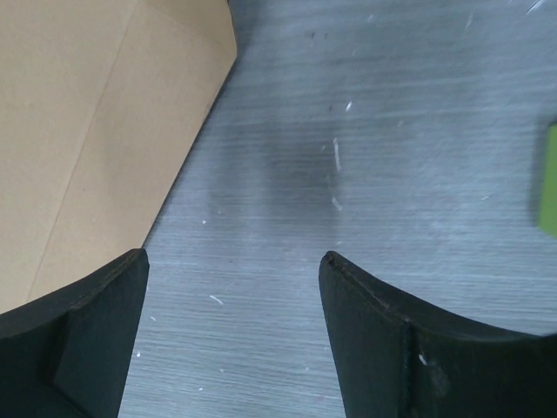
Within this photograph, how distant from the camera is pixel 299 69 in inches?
7.70

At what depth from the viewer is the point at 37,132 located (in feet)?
0.736

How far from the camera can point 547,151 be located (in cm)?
18.9

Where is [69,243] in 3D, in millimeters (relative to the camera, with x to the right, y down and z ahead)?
(-142, 23, 240)

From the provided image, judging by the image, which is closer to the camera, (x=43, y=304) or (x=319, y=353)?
(x=43, y=304)

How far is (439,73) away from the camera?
0.188 m

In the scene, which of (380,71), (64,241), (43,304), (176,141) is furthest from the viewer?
(64,241)

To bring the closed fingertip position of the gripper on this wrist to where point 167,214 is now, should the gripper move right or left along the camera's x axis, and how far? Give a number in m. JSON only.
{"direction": "left", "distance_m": 0.049}

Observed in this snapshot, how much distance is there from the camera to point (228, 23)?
19.4 centimetres

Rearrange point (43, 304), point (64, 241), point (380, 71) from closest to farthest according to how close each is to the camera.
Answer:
point (43, 304), point (380, 71), point (64, 241)

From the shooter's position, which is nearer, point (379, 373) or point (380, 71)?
point (379, 373)

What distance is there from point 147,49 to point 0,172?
0.447 feet

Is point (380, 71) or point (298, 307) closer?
point (380, 71)

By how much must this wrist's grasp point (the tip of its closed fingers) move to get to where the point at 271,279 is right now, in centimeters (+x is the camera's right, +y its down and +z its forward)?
(1.5, 2.2, 7.7)

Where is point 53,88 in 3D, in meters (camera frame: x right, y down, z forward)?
(-0.137, -0.074, 0.216)

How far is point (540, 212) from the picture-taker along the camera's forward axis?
19.6cm

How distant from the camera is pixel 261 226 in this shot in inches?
8.59

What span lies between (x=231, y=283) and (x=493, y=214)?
5.76 inches

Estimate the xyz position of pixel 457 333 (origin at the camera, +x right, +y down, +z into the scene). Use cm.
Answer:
(3.3, 2.3, 7.2)

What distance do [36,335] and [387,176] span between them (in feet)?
0.574

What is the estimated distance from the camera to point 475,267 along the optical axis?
0.207m

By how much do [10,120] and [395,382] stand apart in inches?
10.32

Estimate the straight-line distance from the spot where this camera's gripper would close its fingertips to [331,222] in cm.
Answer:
8.1

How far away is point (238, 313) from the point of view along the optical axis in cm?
23.4

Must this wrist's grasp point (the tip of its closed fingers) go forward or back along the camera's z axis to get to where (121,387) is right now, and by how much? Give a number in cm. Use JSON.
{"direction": "back", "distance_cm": 3.3}

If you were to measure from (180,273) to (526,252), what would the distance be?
18.9 centimetres

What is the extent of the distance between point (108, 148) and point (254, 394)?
0.184m
